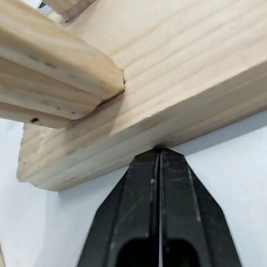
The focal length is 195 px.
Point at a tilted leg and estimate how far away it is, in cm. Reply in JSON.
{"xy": [18, 69], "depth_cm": 6.1}
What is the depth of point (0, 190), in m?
0.156
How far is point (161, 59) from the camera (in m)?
0.083
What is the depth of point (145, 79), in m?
0.083
